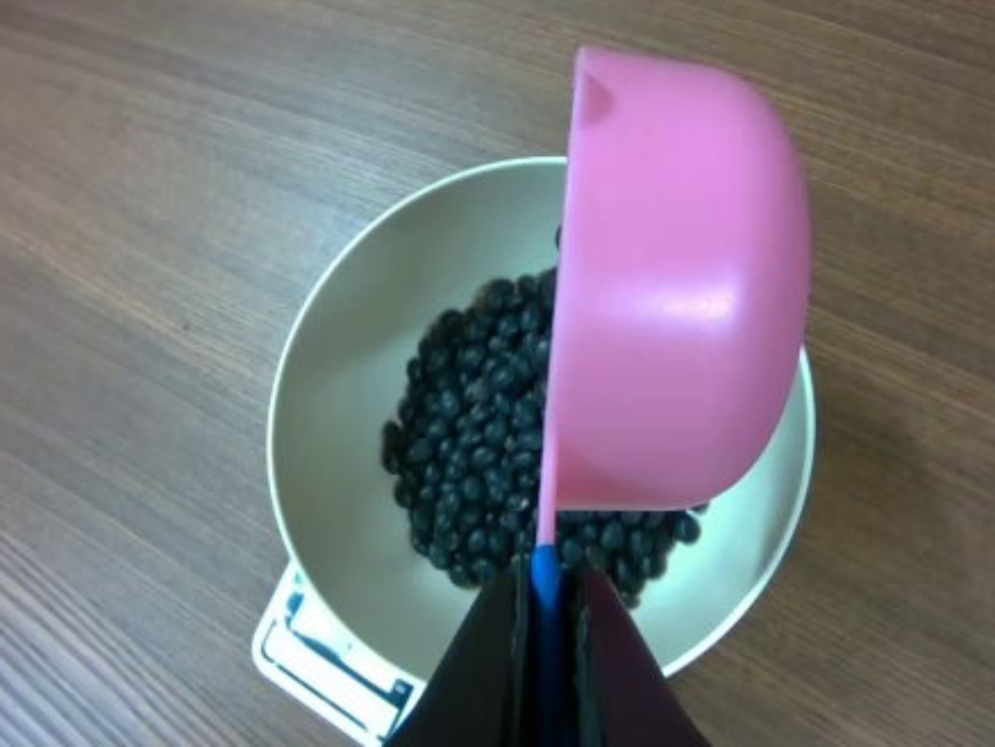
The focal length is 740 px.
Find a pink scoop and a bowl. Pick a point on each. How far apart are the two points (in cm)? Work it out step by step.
Pink scoop: pixel (687, 221), depth ≈ 9.0 cm
Bowl: pixel (464, 234), depth ≈ 26.4 cm
Offset in the image plane ≈ 5.3 cm
Depth offset = 26.4 - 9.0 = 17.4 cm
Straight-line distance = √(offset in the image plane² + depth offset²) = √(5.3² + 17.4²) = 18.2 cm
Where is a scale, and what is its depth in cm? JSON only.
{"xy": [310, 655], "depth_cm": 29.9}
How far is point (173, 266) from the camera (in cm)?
38.7
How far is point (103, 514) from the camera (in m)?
0.356
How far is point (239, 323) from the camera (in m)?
0.369
